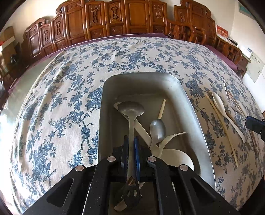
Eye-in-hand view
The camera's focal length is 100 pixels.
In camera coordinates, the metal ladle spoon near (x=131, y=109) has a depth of 0.16 m.
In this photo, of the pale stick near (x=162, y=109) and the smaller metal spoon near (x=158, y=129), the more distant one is the pale stick.
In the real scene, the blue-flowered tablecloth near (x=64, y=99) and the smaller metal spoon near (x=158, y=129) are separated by 0.22 m, point to point.
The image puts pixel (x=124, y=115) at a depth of 0.16 m.
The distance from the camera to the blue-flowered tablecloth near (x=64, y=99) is 0.21 m.
